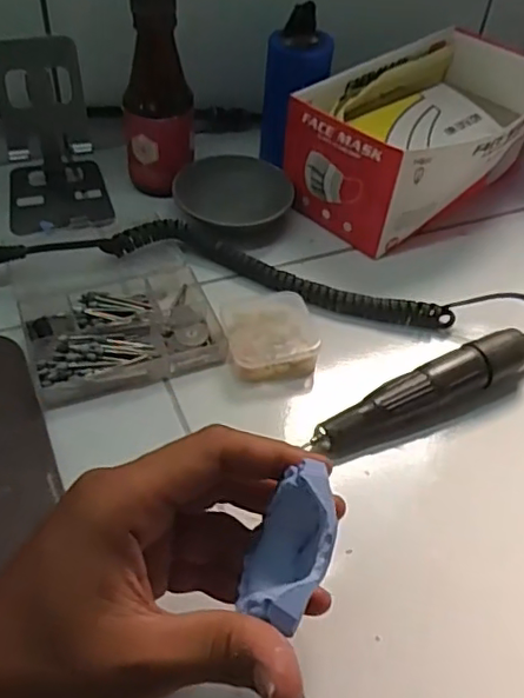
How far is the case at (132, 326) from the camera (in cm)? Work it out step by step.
Edges: (26, 356), (214, 309)
Real size ≈ 12.6 cm
Size in pixels = √((214 - 26)² + (356 - 309)²) = 194 px
Focal length ≈ 670 px
Depth = focal length × real size / size in pixels = 670 × 12.6 / 194 = 43.5 cm
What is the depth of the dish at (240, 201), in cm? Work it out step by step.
Edges: (172, 196), (294, 196)
Real size ≈ 9.3 cm
Size in pixels = 294 - 172 = 122 px
Depth = focal length × real size / size in pixels = 670 × 9.3 / 122 = 51.1 cm
